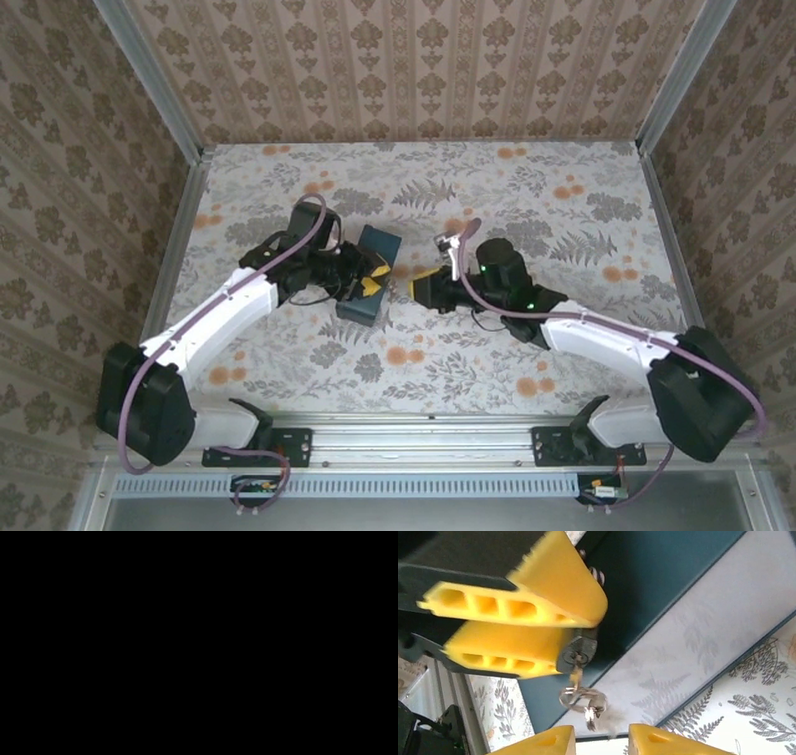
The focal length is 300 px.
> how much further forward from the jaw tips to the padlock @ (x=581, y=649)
around 4.0 cm
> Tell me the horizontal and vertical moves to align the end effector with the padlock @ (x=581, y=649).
left: 0.8 cm, up: 0.9 cm
